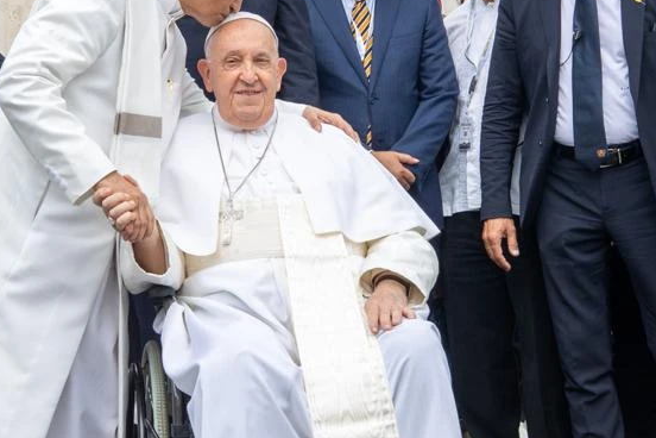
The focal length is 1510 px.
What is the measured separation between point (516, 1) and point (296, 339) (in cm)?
216

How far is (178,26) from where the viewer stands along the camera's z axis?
5188 millimetres

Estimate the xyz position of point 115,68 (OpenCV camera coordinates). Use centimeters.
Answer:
(-61, -43, 429)

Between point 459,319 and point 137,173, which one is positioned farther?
point 459,319

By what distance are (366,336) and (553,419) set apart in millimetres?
1883

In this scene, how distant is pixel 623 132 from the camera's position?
214 inches

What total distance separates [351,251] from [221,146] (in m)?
0.49

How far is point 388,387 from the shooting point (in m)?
3.87

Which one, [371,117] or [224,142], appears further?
[371,117]

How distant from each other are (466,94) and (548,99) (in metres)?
0.74

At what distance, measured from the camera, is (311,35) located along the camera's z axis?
570 centimetres

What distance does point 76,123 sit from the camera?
4.04m

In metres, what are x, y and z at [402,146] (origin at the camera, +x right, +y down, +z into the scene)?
(0.28, -0.27, 5.79)

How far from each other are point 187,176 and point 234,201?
0.16m

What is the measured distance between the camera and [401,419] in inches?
153

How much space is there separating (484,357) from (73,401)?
216 cm

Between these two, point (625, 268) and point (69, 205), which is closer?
point (69, 205)

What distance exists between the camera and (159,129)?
4298 mm

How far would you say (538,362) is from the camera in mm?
5701

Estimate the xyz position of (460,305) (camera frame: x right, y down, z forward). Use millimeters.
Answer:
(526, 343, 6035)

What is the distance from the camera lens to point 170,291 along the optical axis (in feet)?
13.9
